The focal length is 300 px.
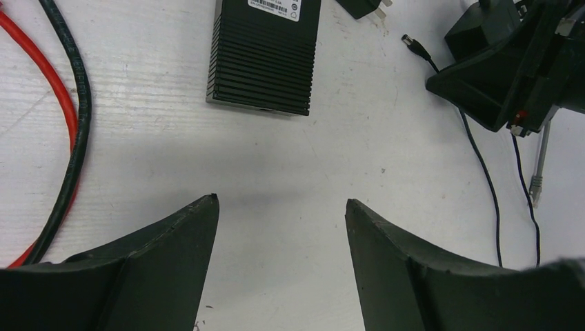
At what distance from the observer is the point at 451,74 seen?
25.7cm

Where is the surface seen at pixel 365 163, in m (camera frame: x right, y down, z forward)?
(0.067, -0.005, 0.268)

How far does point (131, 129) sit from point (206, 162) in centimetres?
5.0

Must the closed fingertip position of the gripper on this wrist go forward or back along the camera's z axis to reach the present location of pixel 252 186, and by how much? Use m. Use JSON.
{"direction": "forward", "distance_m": 0.073}

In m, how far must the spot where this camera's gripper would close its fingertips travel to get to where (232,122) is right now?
0.09

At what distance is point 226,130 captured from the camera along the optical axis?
0.688ft

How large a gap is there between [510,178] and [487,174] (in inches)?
2.14

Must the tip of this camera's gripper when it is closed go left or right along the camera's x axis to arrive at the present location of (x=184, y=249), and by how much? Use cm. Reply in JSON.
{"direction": "left", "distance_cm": 3.3}

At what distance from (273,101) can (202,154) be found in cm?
6.1

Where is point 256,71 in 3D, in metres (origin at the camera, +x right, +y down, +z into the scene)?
(-0.022, -0.062, 0.188)

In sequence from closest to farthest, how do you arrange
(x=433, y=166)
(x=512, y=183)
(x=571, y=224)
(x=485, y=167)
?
(x=433, y=166)
(x=485, y=167)
(x=512, y=183)
(x=571, y=224)

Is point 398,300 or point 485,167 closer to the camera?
point 398,300

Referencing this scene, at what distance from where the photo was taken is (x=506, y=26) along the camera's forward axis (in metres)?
0.28

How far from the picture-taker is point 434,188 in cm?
31.2

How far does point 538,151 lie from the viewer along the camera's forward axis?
397mm

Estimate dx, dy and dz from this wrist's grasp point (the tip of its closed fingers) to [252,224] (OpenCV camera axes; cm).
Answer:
(-2.4, 2.5, 7.6)

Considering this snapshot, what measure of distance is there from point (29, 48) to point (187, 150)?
0.313 feet

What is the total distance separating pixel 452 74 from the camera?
0.26 metres

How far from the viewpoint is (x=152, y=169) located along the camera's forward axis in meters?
0.19

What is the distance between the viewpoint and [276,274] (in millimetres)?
240

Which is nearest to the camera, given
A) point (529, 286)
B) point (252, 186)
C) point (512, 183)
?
point (529, 286)

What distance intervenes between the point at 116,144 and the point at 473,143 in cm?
34.4

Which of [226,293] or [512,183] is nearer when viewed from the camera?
[226,293]

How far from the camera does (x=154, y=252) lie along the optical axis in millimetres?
83

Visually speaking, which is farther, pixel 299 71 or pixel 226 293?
pixel 226 293

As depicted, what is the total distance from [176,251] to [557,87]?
0.802 ft

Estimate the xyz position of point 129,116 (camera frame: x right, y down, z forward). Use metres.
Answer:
(-0.099, -0.032, 0.182)
